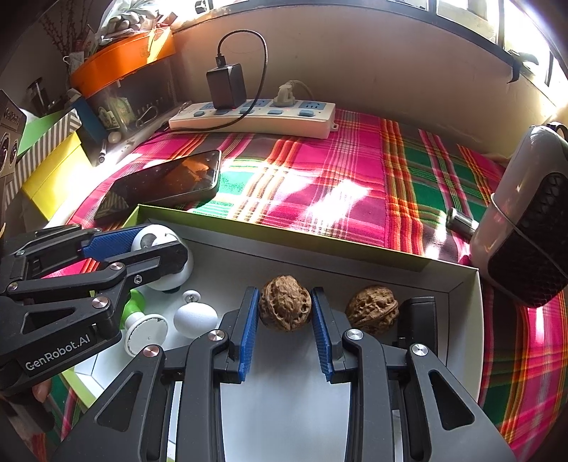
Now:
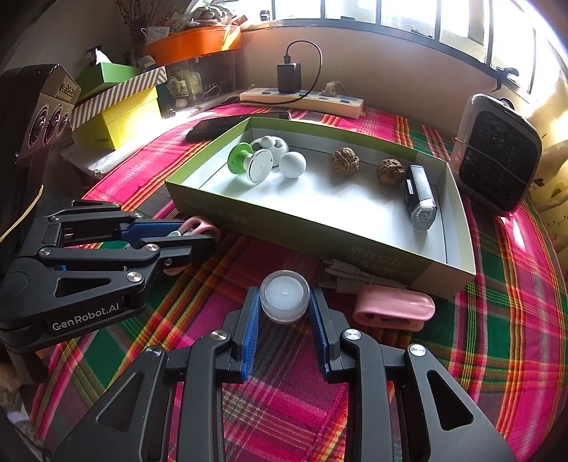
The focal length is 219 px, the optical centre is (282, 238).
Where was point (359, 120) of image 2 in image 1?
[329, 140]
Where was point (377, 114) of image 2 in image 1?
[356, 123]
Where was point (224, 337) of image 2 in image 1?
on the gripper
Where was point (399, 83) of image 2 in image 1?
[383, 72]
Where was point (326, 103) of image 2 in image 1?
[278, 120]
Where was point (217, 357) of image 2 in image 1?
on the gripper
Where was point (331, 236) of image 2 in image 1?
out of view
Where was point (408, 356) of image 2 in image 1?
on the gripper
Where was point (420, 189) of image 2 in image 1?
hidden
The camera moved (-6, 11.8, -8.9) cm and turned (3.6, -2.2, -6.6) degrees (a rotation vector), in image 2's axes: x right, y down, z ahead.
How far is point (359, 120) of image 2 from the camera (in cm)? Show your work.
Same point in image 1: (329, 140)
Lens distortion: too large to triangulate
Depth ≈ 33.3 cm
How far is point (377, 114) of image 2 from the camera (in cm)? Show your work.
Same point in image 1: (356, 123)
Lens distortion: too large to triangulate
Depth ≈ 36.6 cm
